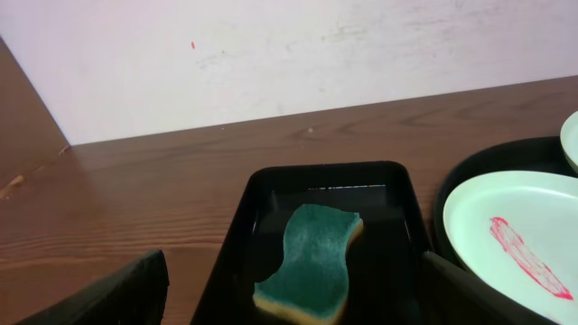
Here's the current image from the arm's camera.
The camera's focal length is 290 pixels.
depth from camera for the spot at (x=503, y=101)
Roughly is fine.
Depth: 52 centimetres.
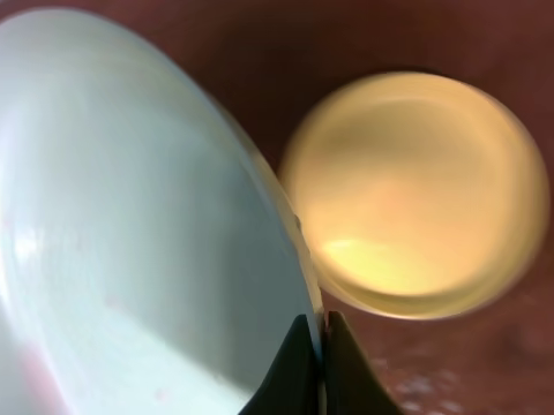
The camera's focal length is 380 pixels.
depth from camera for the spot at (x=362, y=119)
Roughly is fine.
Depth: 31 centimetres.
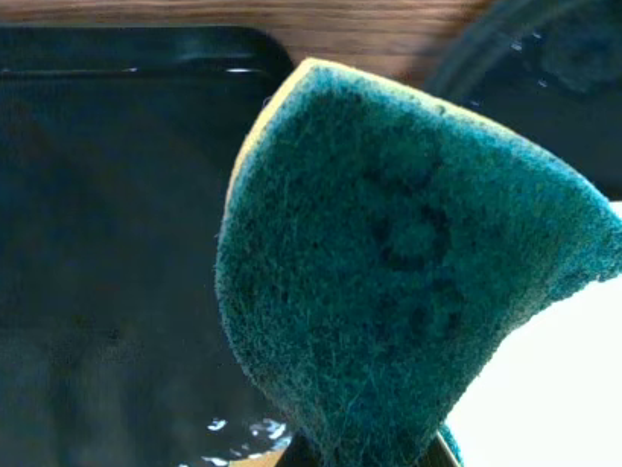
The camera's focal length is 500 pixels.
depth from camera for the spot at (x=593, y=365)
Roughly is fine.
Depth: 24 centimetres.
